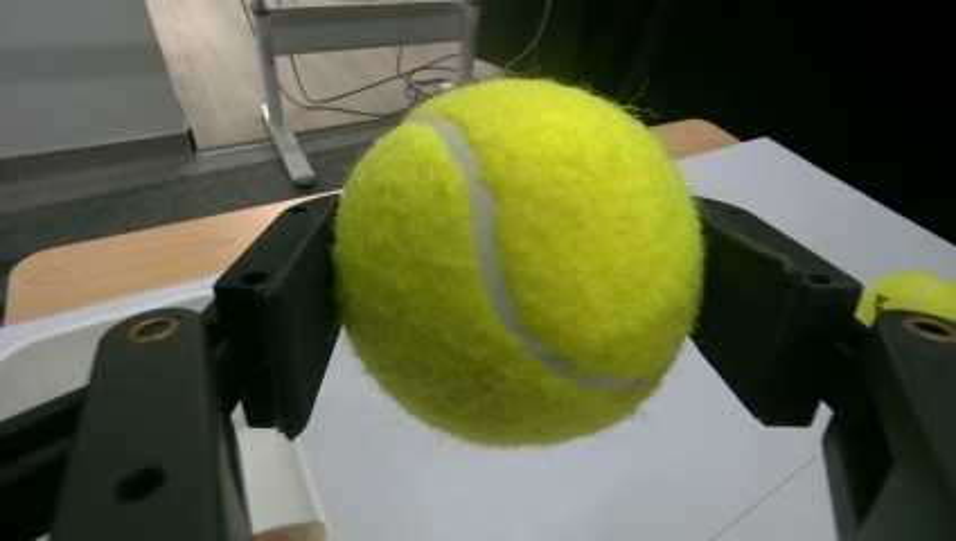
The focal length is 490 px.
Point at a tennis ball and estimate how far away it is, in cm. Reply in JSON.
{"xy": [519, 253], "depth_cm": 5.9}
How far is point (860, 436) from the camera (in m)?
0.069
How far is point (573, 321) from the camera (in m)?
0.060
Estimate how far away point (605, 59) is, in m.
1.737
